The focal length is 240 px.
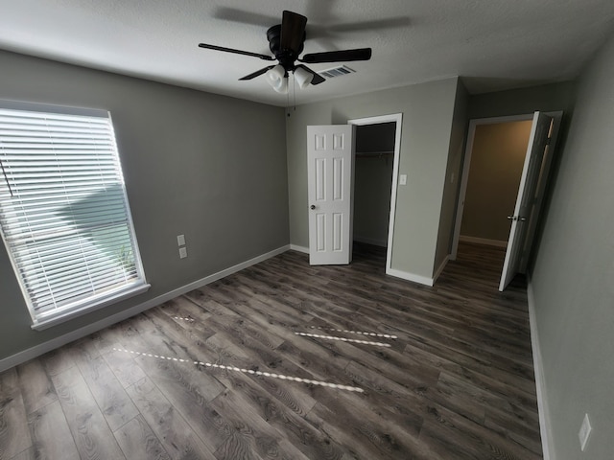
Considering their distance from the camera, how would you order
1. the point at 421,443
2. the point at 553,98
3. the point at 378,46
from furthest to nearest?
the point at 553,98 > the point at 378,46 > the point at 421,443

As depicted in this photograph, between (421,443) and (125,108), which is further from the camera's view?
(125,108)

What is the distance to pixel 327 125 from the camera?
3.53 metres

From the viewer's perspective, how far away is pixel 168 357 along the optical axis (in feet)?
6.79

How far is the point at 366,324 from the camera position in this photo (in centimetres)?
244

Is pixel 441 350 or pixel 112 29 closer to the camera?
pixel 112 29

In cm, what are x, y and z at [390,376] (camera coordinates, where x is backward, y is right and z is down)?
(-185, 64, 112)

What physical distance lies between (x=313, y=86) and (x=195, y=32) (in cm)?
155

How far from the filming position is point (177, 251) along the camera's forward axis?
2977 millimetres

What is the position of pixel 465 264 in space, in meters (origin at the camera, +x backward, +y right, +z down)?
(-3.75, 2.46, 0.53)

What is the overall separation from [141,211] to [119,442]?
198 centimetres

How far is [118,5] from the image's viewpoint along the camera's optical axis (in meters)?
1.32

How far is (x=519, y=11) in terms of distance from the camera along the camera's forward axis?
140 centimetres

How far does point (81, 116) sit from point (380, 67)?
2.73 m

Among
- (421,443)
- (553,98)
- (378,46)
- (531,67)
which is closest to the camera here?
(421,443)

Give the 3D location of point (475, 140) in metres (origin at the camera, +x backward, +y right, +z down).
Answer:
(-4.35, 3.02, -1.61)

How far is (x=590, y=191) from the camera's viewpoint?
1.51 metres

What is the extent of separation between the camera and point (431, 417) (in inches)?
60.9

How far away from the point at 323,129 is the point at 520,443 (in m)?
3.45

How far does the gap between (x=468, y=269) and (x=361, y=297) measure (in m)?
1.86

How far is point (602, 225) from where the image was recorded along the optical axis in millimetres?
1246

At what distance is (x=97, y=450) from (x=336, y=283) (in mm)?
2534

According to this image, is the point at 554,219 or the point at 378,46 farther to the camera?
the point at 554,219
